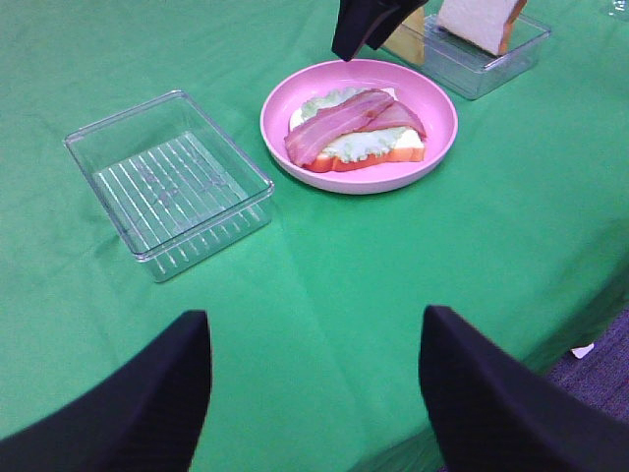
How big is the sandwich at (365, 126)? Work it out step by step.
True span: about 14.4 cm
Opposite edges: (286, 137), (419, 119)
Apparent span = sqrt((419 - 286)^2 + (137 - 119)^2) = 134 px
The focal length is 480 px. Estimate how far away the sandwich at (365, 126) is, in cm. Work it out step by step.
Depth = focal length * true span / apparent span = 480 * 14.4 / 134 = 51.6 cm
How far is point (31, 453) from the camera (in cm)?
6.3
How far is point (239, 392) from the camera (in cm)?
36.4
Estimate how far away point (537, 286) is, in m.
0.421
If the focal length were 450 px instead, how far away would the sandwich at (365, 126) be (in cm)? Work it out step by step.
Depth = focal length * true span / apparent span = 450 * 14.4 / 134 = 48.4 cm
